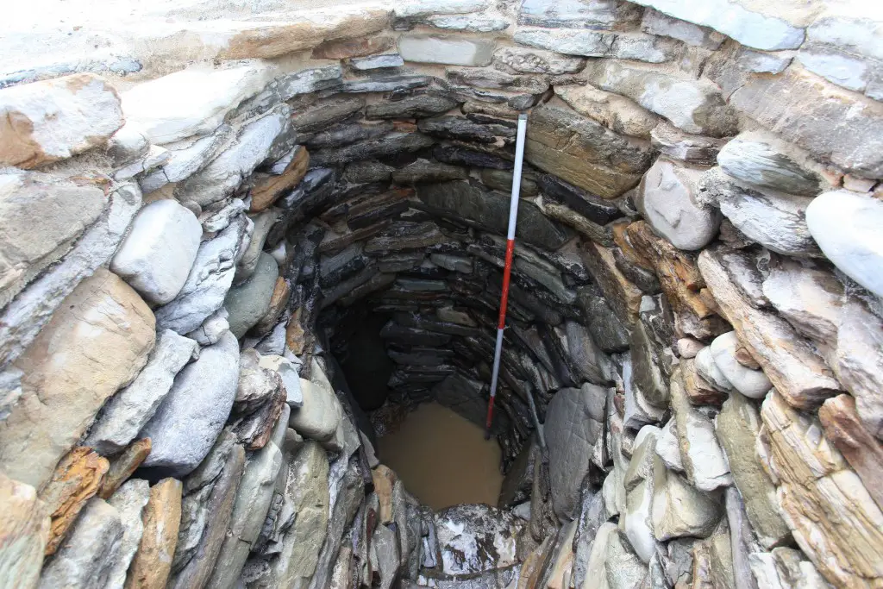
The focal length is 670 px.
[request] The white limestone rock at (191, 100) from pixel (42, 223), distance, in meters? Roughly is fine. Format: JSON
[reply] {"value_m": 0.7}
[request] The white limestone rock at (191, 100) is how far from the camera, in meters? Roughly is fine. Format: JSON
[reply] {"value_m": 1.9}
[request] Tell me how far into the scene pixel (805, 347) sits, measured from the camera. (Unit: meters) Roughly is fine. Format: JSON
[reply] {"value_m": 1.7}
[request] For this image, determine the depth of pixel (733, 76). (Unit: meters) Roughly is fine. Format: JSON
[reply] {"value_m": 1.9}
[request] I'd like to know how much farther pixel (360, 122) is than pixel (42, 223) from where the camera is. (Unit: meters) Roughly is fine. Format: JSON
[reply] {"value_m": 1.5}
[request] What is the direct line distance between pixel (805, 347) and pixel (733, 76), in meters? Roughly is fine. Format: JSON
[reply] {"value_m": 0.8}
